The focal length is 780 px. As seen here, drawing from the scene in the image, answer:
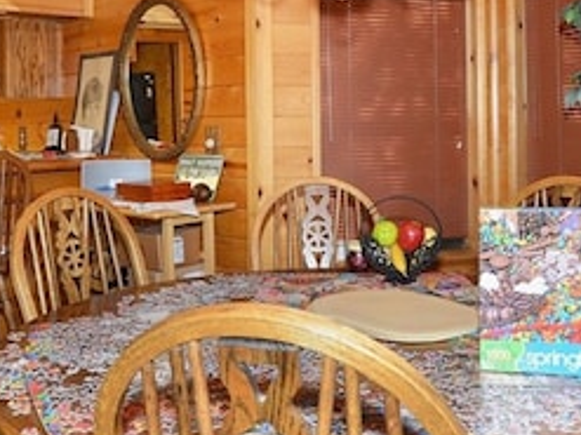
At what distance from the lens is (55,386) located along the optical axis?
1.45 meters

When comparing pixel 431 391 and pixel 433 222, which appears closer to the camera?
pixel 431 391

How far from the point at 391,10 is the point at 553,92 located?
2.92ft

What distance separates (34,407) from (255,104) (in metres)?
2.35

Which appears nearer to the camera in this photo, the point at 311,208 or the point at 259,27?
the point at 311,208

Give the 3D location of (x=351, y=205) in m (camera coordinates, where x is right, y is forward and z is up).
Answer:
(0.28, 3.58, 0.06)

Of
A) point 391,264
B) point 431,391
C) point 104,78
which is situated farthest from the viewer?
point 104,78

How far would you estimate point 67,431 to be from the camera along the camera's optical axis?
1.26 meters

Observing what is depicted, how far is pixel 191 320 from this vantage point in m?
0.87

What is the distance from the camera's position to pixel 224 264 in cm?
385

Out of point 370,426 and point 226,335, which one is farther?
point 370,426

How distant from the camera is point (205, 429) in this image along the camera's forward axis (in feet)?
3.00

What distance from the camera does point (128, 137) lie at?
423 centimetres

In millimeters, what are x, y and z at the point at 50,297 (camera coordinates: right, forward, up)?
(-651, 2182, -209)

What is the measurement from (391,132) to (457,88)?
0.44 meters

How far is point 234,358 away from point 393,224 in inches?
50.7

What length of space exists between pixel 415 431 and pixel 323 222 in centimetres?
154

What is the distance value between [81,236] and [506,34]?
8.17 ft

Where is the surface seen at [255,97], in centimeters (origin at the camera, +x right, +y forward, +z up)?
(-16, 354, 55)

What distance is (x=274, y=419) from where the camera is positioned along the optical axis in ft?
3.05

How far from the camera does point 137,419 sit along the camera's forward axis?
1.31 meters

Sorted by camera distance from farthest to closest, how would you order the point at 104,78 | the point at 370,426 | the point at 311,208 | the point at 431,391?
1. the point at 104,78
2. the point at 311,208
3. the point at 370,426
4. the point at 431,391

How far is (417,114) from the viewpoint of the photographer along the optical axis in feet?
12.8
